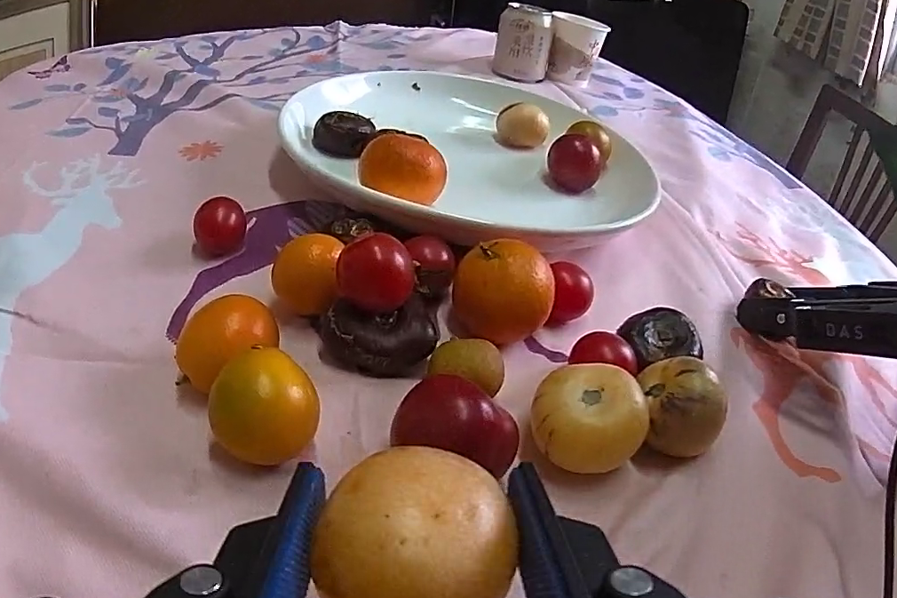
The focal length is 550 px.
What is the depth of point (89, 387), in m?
0.193
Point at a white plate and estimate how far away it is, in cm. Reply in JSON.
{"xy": [498, 193], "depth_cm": 33.8}
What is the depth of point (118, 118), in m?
0.399
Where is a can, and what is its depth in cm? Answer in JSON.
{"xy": [527, 28], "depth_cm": 54.3}
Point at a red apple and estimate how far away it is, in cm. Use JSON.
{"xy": [448, 414], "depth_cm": 16.4}
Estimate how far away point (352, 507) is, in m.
0.101
